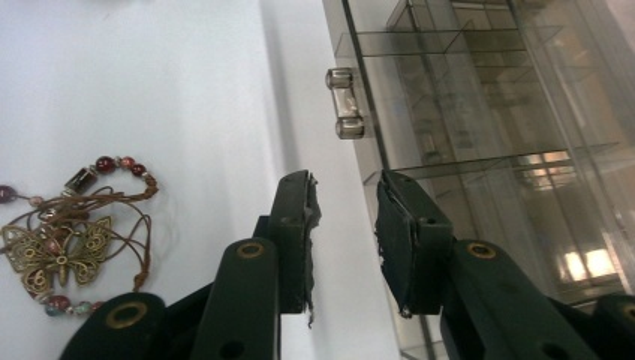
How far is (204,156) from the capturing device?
0.692 feet

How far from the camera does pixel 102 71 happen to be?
21.5cm

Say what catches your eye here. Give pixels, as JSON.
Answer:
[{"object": "short clear bar handle", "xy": [345, 104]}]

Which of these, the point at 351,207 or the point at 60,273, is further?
the point at 351,207

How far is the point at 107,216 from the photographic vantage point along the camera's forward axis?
18.5 centimetres

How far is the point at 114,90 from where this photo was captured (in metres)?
0.213

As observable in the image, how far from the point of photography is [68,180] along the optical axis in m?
0.190

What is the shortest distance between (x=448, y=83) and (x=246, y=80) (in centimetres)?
13.9

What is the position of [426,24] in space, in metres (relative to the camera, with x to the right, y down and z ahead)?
(0.076, -0.107, 0.225)

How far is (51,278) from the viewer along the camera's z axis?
171mm

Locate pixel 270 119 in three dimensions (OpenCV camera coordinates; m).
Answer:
(-0.033, -0.042, 0.229)

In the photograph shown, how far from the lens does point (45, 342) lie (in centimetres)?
16.4

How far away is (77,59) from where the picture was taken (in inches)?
8.44

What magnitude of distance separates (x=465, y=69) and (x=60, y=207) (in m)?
0.245

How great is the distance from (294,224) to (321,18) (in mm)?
238

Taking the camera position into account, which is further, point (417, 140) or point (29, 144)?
point (417, 140)

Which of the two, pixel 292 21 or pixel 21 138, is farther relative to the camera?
pixel 292 21

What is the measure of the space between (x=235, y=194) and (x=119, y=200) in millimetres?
64
